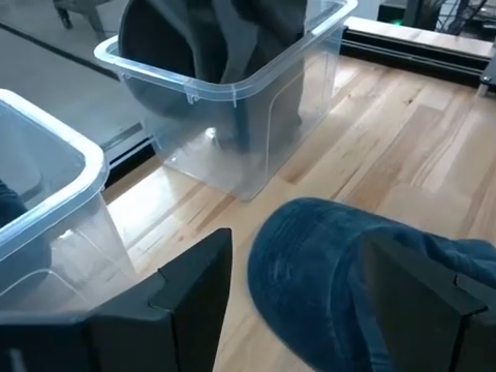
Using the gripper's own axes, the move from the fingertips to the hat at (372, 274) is nineteen millimetres to the right, zero millimetres down and fifteen millimetres back.
